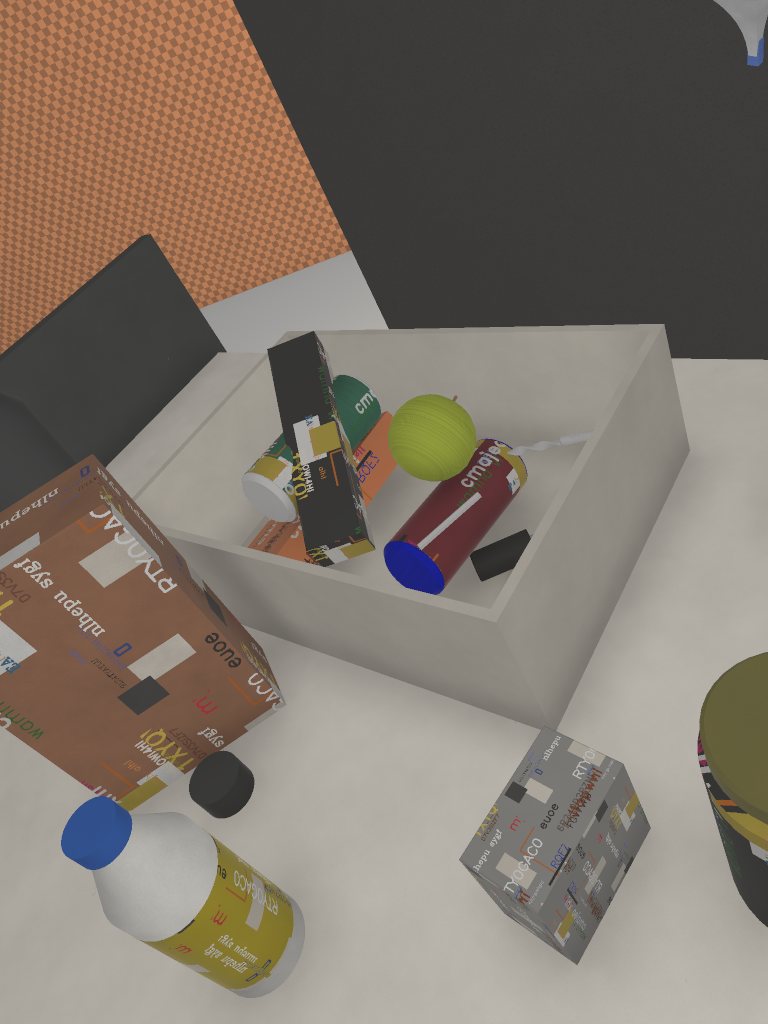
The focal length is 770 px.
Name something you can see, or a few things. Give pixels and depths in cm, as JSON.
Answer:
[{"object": "bottle", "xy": [187, 895], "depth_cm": 37.8}]

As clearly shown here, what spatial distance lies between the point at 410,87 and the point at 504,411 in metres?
0.589

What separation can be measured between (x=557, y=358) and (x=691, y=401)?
133 mm

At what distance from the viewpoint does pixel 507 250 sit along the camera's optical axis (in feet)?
3.714

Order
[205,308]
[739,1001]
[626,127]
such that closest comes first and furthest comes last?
[739,1001] < [626,127] < [205,308]

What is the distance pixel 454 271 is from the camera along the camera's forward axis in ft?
3.995

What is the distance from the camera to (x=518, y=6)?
870 millimetres

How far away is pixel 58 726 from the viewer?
0.514 m

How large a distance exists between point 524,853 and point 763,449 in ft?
1.205

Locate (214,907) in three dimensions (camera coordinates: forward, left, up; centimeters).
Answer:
(39.3, 8.7, -20.2)

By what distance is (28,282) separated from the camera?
3438 mm

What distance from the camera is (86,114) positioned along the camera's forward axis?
2.920 metres

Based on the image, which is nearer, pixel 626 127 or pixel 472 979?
pixel 472 979

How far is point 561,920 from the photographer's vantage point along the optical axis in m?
0.364

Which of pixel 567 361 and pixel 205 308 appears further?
pixel 205 308

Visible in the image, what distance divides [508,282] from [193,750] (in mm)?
867

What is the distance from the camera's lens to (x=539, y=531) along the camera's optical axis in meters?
0.442

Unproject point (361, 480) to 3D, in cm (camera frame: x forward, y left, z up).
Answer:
(66.0, 1.9, 2.7)
